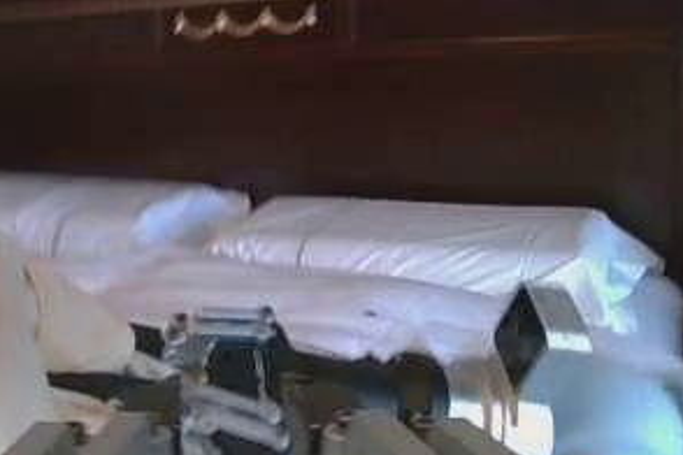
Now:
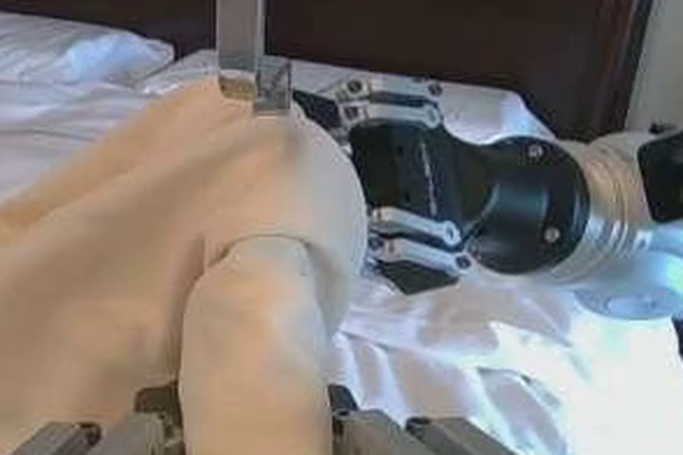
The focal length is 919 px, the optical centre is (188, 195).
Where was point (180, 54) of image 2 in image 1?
[255, 204]
